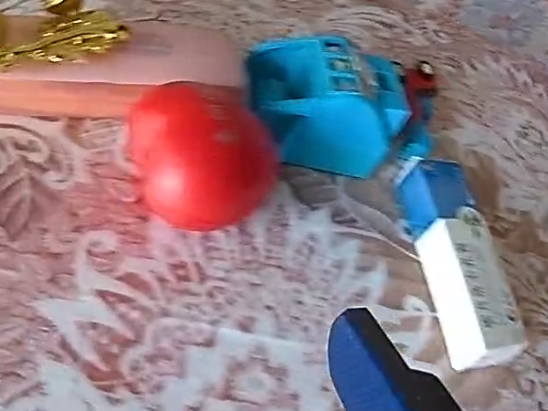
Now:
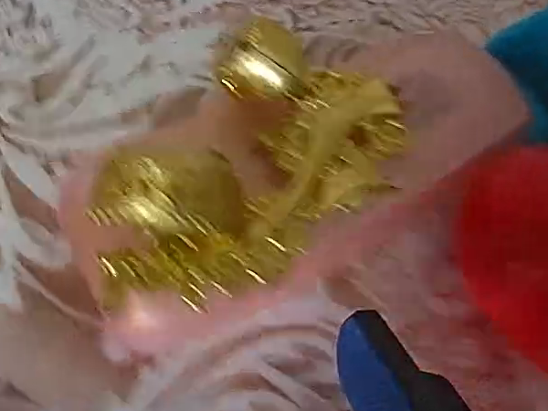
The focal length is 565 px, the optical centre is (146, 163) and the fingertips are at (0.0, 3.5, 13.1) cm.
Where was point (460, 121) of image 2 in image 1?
[164, 62]
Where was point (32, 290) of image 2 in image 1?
out of view
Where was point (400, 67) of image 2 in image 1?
[155, 29]
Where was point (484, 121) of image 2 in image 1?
[184, 68]
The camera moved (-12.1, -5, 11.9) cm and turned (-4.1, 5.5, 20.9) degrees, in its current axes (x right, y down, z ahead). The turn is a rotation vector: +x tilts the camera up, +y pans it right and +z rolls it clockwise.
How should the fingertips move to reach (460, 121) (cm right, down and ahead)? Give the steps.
In image 1: (164, 62)
Lens distortion: too large to triangulate
Estimated depth ~ 13.7 cm
Right of the camera ~ 8.6 cm
Down from the camera ~ -1.1 cm
From the fingertips = (right, down, depth) - fingertips = (8.6, -1.1, 13.7) - (0.0, 3.5, 13.1) = (8.6, -4.6, 0.6) cm
Is that point where the fingertips would close? no
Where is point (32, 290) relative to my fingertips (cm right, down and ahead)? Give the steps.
In image 1: out of view, so can't triangulate
Estimated depth ~ 14.0 cm
Right of the camera ~ -2.9 cm
Down from the camera ~ 3.3 cm
From the fingertips = (right, down, depth) - fingertips = (-2.9, 3.3, 14.0) - (0.0, 3.5, 13.1) = (-2.9, -0.2, 0.9) cm
Is that point where the fingertips would close? maybe
